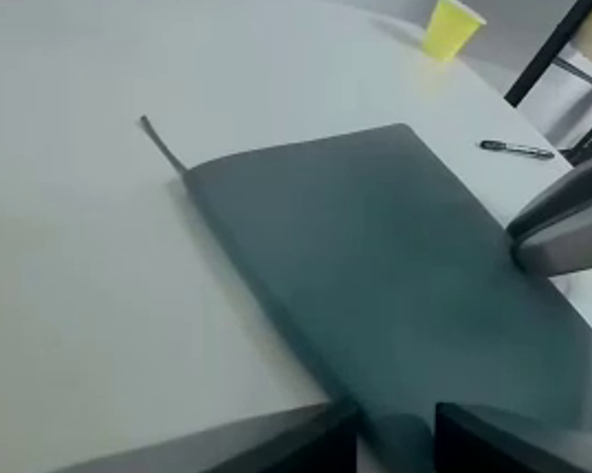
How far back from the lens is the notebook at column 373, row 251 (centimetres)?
14.3

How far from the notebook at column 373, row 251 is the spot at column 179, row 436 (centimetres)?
10.3

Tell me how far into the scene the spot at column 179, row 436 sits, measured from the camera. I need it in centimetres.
10.0

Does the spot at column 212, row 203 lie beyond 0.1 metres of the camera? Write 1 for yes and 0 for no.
1

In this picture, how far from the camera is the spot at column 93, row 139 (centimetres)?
16.5

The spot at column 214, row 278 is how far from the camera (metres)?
0.138

